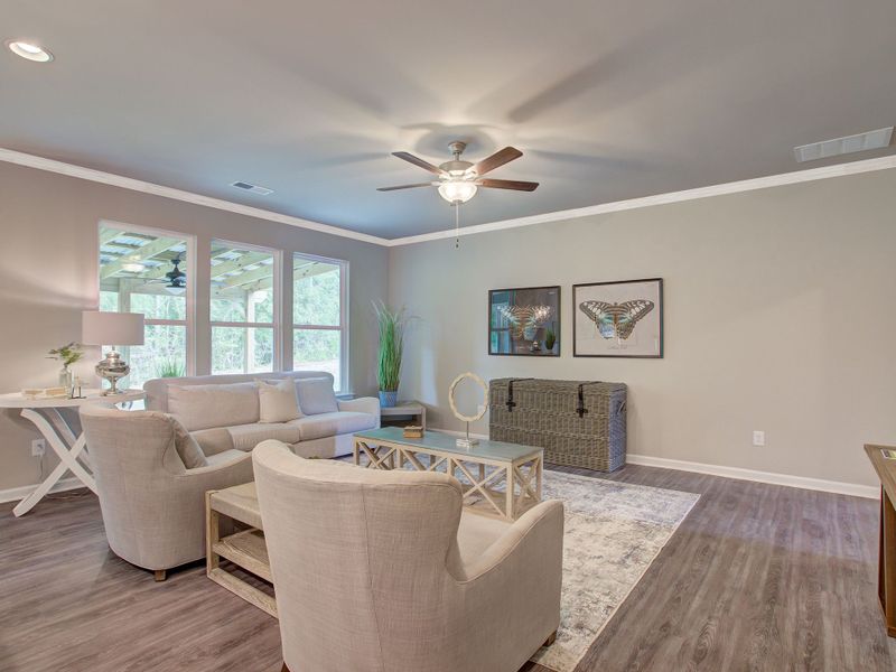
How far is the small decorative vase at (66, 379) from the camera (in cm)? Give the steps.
Opposite edges: (67, 364), (66, 393)
Physical size: about 22.6 cm
Size in the image = sqrt((67 - 66)^2 + (393 - 364)^2) = 29 px
Focal length: about 500 px
Depth = focal length * physical size / size in the image = 500 * 22.6 / 29 = 389.7 cm
